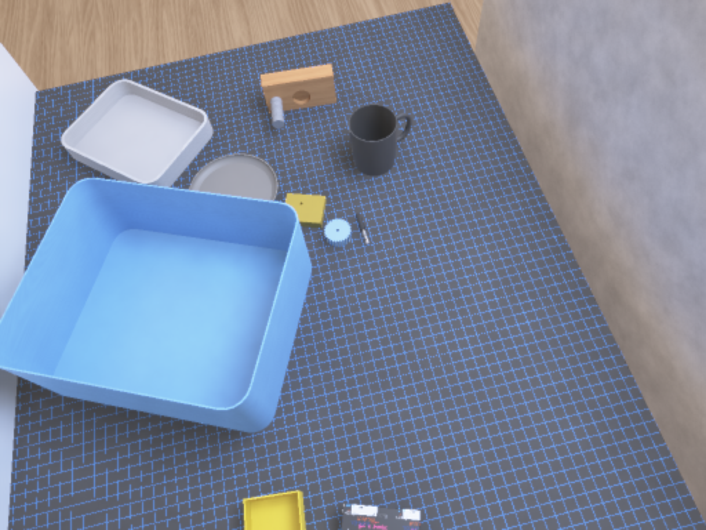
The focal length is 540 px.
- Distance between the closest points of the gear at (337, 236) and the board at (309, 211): 0.5 in
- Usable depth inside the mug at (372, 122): 3.8 in
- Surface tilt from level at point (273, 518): 0°
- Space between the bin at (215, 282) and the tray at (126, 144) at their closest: 2.9 in
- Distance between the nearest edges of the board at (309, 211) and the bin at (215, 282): 1.9 in
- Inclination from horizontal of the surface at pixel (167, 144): 0°
